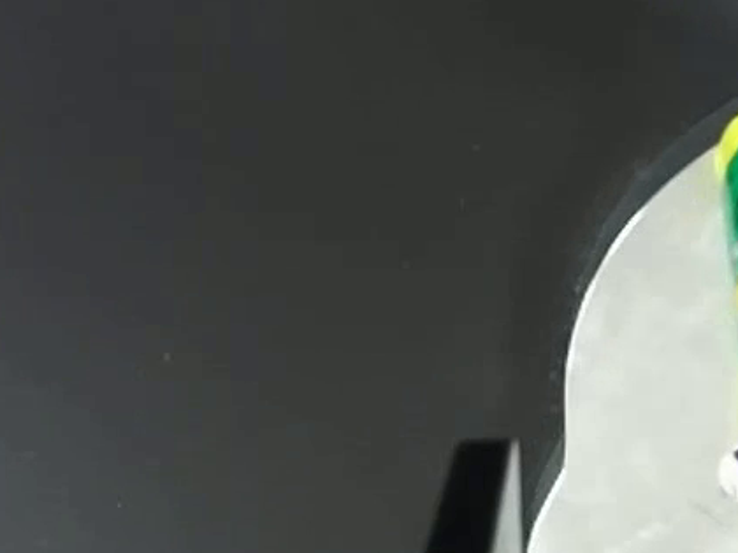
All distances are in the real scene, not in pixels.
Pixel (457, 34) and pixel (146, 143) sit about 7.1 centimeters from each other.
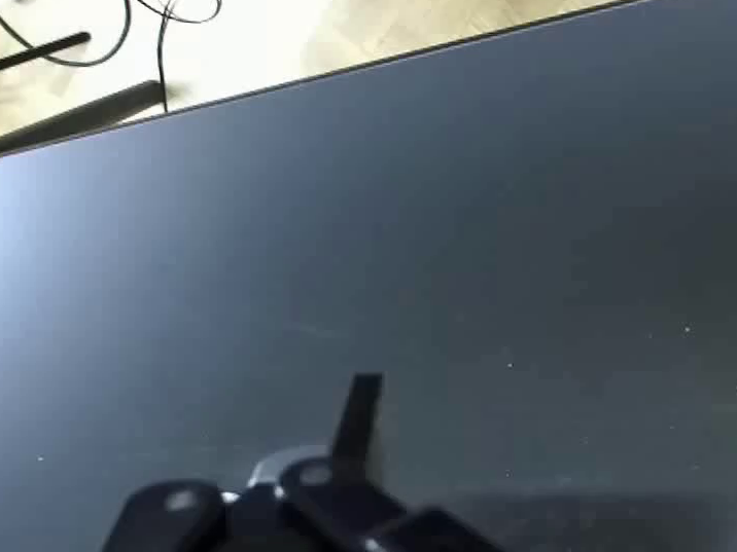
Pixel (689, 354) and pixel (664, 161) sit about 13.5 centimeters from each other.
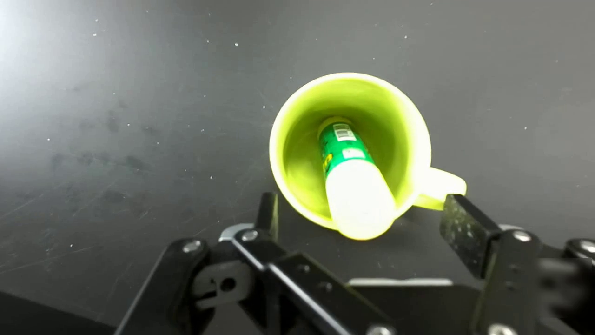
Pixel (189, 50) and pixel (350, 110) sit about 15.1 centimeters from each other.
